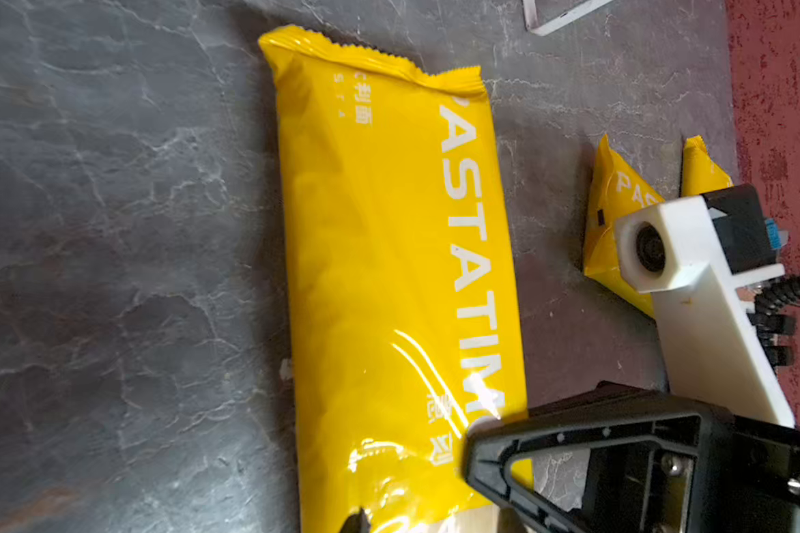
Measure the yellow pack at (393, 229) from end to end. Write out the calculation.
Actual size ≈ 15.0 cm
Edges: (378, 52), (419, 523)
Apparent size = √((419 - 378)² + (523 - 52)²) = 473 px
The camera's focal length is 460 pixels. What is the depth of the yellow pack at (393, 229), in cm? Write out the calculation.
Distance from the camera = focal length · actual size / apparent size = 460 · 15.0 / 473 = 14.6 cm
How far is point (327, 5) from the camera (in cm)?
18.2
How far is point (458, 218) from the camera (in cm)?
16.2
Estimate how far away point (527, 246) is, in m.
0.27
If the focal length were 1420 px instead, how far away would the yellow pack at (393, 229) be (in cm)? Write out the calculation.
Distance from the camera = focal length · actual size / apparent size = 1420 · 15.0 / 473 = 45.0 cm
